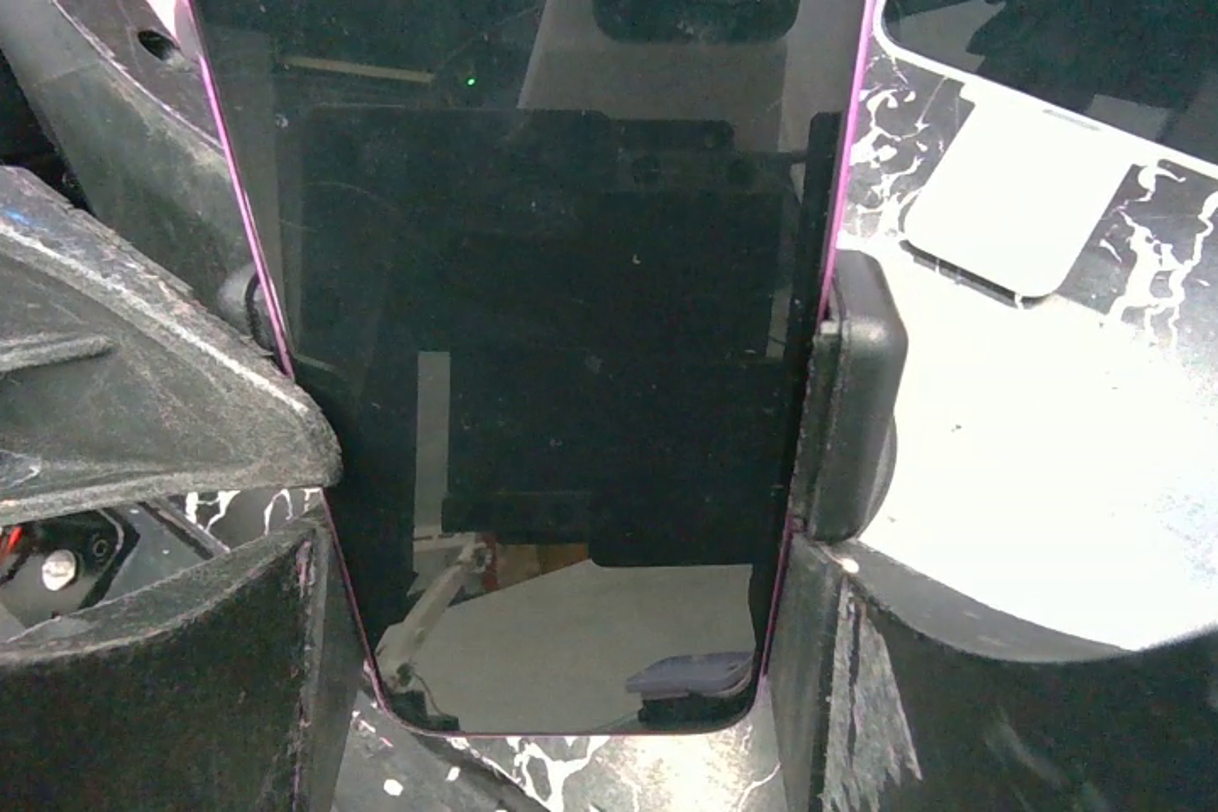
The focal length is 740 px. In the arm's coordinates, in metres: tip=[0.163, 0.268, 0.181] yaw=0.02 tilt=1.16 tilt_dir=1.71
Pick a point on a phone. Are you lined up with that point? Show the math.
Phone: pixel (535, 173)
Spot straight below the gripper: (570, 500)
Gap right in the picture ≈ 0.018 m (measured parallel to the ground, though from here the point appears left of the landing spot)
Gap up in the picture ≈ 0.028 m
Picture right, in the arm's axes = (cos(yaw), sin(yaw)) = (cos(0.02), sin(0.02)) = (1.000, 0.020)
Picture up, in the arm's axes = (-sin(yaw), cos(yaw)) = (-0.020, 1.000)
Move = gap right · picture right + gap up · picture up = 0.018 · (1.000, 0.020) + 0.028 · (-0.020, 1.000) = (0.017, 0.028) m
Target = tip + move = (0.163, 0.268) + (0.017, 0.028) = (0.180, 0.296) m
Distance to move = √(0.017² + 0.028²) = 0.033 m
Lined up (within 0.02 m)? 0.033 ≥ 0.02, so no
